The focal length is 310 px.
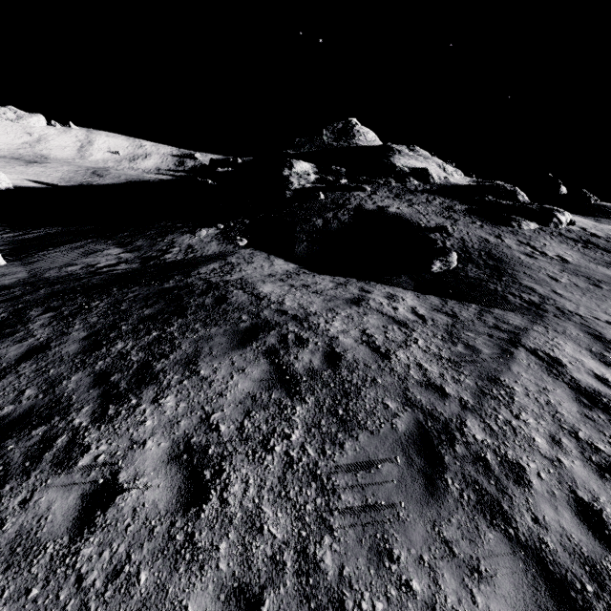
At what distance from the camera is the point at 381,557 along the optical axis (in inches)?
125

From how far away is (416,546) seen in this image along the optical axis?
10.8 feet

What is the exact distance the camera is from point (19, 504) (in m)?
3.31

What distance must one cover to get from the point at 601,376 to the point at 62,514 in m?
9.72

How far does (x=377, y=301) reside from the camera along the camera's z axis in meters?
9.85

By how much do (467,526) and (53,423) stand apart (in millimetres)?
5489

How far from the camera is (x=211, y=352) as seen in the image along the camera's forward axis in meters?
6.05

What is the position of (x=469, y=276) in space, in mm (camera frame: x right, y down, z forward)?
(6800, -1209, 12688)

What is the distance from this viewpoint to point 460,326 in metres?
8.42

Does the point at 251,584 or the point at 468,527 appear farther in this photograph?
the point at 468,527

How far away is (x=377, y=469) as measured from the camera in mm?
4059

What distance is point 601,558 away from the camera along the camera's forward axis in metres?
3.37

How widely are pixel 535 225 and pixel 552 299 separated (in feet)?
46.0

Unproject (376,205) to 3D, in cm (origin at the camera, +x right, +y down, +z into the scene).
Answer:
(543, -762, 2334)

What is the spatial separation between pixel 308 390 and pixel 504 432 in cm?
311

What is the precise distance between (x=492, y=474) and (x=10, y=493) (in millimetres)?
5819

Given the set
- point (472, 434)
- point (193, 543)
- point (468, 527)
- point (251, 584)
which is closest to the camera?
point (251, 584)

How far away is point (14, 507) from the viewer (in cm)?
328

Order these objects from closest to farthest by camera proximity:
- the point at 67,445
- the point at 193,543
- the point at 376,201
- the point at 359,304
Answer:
the point at 193,543, the point at 67,445, the point at 359,304, the point at 376,201

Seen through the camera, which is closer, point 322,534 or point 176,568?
point 176,568

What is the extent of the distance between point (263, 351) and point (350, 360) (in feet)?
5.78

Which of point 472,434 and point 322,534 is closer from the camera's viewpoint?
point 322,534

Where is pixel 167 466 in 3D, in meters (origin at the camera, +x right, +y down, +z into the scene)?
(-1.74, 2.03, 3.85)
